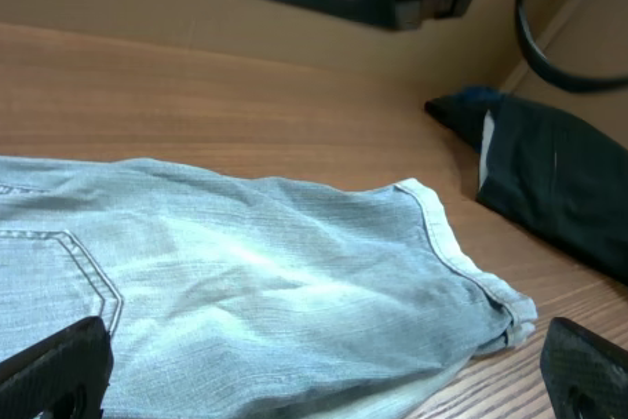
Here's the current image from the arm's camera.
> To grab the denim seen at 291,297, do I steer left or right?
Left
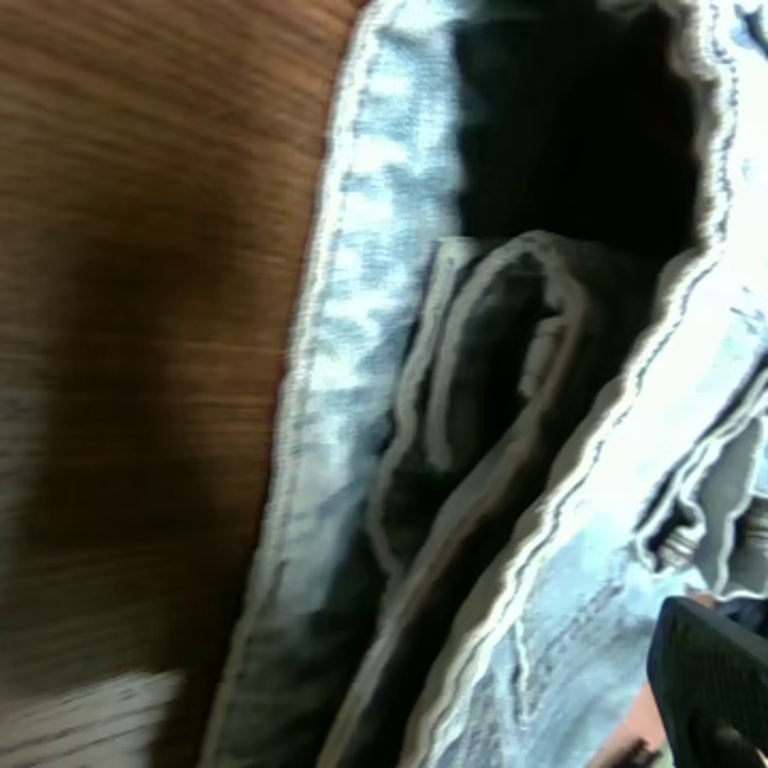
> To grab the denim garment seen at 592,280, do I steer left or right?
Right
